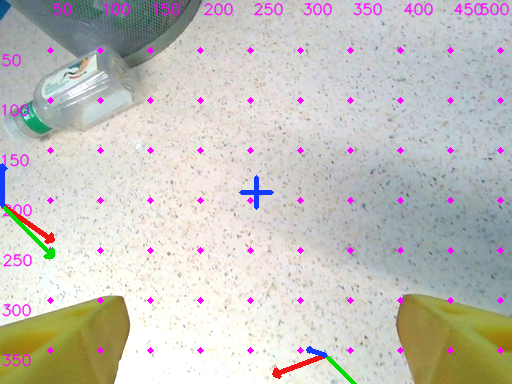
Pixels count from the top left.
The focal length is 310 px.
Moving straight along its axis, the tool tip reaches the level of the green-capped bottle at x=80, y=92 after 28.7 centimetres.
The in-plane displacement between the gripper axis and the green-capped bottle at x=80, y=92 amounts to 19.7 centimetres to the left and 2.3 centimetres up.
